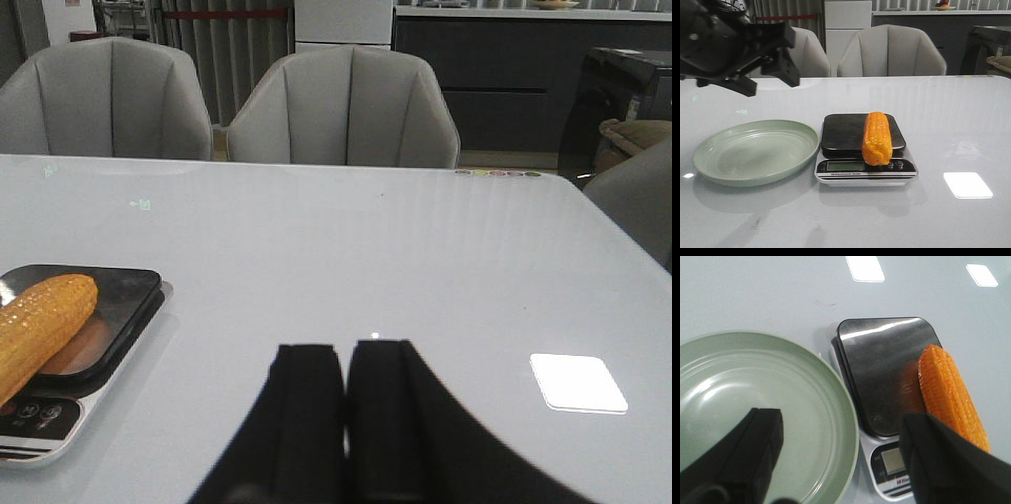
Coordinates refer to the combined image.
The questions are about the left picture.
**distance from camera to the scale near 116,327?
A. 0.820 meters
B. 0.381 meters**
B. 0.381 meters

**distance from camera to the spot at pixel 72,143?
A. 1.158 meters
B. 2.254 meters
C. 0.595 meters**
A. 1.158 meters

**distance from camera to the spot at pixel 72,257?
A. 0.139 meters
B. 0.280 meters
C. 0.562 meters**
C. 0.562 meters

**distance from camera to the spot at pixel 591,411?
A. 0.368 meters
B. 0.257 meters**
A. 0.368 meters

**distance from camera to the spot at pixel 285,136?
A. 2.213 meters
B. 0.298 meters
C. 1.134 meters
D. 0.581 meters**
C. 1.134 meters

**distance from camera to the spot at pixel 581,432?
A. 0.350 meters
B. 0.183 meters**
A. 0.350 meters

